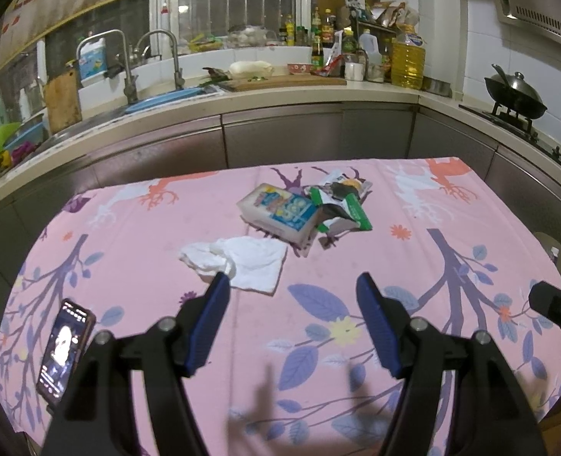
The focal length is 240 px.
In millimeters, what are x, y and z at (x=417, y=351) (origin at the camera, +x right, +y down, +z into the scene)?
(44, 40, 60)

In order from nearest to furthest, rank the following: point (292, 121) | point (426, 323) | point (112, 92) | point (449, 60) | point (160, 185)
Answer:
point (426, 323) → point (160, 185) → point (292, 121) → point (112, 92) → point (449, 60)

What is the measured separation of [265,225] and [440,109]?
32.16 inches

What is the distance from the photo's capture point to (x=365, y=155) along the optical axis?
817 mm

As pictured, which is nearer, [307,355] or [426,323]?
[426,323]

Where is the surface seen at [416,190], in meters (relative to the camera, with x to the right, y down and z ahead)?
(0.257, -0.070, 0.394)

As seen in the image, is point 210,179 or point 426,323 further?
point 210,179

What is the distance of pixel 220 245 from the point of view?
0.291m

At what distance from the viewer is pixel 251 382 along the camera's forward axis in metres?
0.187

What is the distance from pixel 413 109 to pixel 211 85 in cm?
78.4

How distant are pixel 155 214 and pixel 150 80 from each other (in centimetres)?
80.9

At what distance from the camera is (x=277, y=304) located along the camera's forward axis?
248 millimetres

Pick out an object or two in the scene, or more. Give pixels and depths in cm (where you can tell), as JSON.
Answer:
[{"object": "kitchen counter", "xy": [250, 97], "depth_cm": 54.0}, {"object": "phone", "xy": [64, 351]}, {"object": "crumpled white tissue", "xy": [247, 262], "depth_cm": 27.9}, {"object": "pink flowered tablecloth", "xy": [365, 265], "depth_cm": 27.8}, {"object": "white-and-blue tissue pack", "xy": [279, 212], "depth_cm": 30.4}, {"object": "wok", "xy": [515, 93]}]

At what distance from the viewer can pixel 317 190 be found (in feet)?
1.109

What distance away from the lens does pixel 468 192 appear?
1.272 feet

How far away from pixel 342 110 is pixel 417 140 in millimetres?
402

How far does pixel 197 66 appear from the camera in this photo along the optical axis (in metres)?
0.803

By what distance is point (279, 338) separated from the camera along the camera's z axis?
21.9 centimetres
